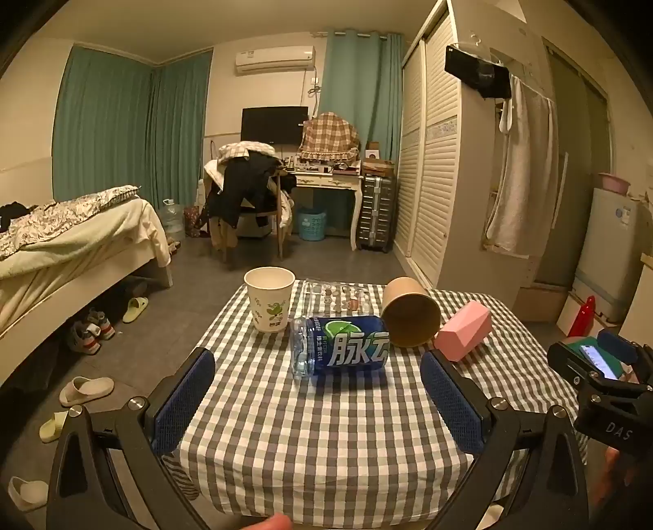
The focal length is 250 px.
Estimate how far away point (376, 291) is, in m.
0.484
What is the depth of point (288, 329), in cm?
36.8
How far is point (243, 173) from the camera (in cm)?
139.0
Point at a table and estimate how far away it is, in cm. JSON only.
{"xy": [326, 448], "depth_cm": 19.4}
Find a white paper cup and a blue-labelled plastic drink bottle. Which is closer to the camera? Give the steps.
White paper cup: at (269, 299), depth ≈ 32.4 cm
Blue-labelled plastic drink bottle: at (340, 347), depth ≈ 25.9 cm
Depths: 25.9 < 32.4
Closer: blue-labelled plastic drink bottle
